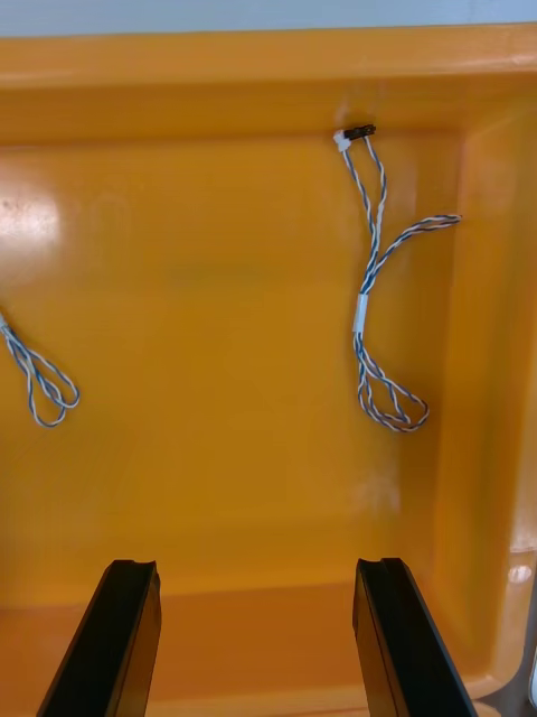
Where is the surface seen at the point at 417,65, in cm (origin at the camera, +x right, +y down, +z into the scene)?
(5.4, -10.0, 14.9)

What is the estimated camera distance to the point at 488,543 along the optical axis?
224 millimetres

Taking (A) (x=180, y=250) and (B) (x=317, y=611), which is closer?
(A) (x=180, y=250)

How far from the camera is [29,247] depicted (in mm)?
218

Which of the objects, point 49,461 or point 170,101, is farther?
point 49,461

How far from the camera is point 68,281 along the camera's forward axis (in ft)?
0.733

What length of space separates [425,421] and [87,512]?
20.6 cm

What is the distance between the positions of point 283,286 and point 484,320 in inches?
3.96

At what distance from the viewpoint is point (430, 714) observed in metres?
0.066

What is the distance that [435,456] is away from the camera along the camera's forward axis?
26.4 cm

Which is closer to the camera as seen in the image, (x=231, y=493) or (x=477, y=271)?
(x=477, y=271)

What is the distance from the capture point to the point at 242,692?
8.83 inches

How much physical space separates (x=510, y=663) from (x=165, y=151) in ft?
1.014

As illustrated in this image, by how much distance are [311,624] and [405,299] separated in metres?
0.197

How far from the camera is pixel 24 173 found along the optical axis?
209 mm

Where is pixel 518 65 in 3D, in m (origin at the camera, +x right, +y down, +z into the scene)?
(0.090, -0.101, 0.151)

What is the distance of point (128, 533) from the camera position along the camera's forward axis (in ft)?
0.870

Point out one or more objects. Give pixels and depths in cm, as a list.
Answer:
- white connector (340,139): 20.8 cm
